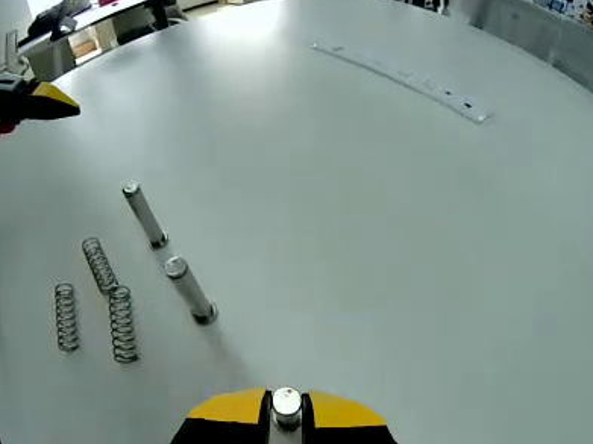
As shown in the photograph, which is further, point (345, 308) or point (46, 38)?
point (46, 38)

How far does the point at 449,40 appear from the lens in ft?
1.887

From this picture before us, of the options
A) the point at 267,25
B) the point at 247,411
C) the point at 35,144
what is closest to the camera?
the point at 247,411

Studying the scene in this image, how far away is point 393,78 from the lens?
16.15 inches

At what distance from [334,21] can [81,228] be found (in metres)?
0.637

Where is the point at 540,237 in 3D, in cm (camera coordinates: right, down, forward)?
(22.2, 1.0, 23.1)

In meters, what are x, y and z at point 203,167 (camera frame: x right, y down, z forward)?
(-0.085, -0.051, 0.286)

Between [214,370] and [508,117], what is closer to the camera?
[214,370]

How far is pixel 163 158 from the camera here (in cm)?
29.8

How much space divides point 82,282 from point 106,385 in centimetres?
8.8

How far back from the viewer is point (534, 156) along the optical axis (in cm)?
30.8

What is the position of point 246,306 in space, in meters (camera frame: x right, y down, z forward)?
(-0.031, 0.054, 0.197)

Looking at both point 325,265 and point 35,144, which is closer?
point 325,265

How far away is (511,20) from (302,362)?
103.8 centimetres

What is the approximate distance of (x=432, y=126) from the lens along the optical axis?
1.086 feet

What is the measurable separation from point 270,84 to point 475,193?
280mm

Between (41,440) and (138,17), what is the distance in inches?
104.69

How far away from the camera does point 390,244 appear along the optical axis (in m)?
0.227

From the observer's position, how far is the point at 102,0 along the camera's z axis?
1.471 meters

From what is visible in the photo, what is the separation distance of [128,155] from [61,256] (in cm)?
13.4

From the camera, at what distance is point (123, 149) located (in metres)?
0.314

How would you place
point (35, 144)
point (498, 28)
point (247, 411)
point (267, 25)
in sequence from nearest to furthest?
point (247, 411), point (35, 144), point (267, 25), point (498, 28)

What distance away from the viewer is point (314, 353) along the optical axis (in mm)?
178
